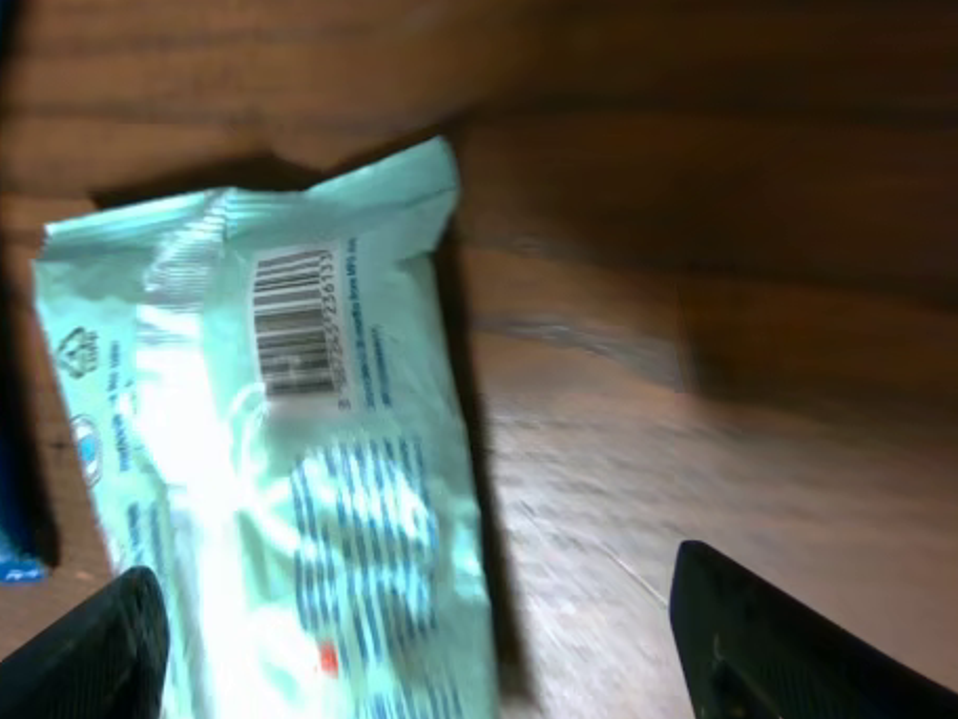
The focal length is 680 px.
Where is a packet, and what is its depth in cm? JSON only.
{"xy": [278, 474], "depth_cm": 11.1}
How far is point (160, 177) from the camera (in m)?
0.139
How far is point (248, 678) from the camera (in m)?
0.117
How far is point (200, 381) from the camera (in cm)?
11.3
